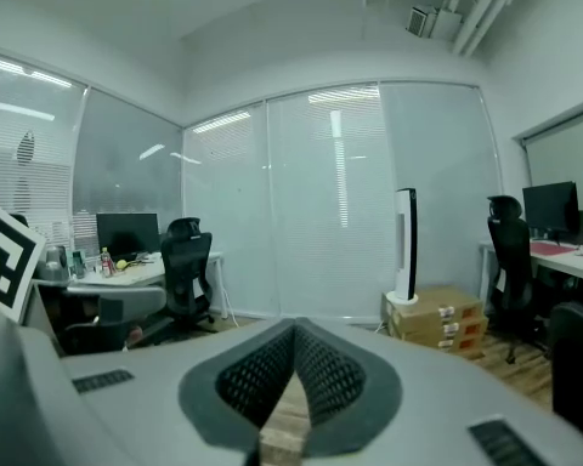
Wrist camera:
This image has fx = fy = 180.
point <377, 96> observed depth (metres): 1.43
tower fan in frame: Y.
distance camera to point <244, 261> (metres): 1.91
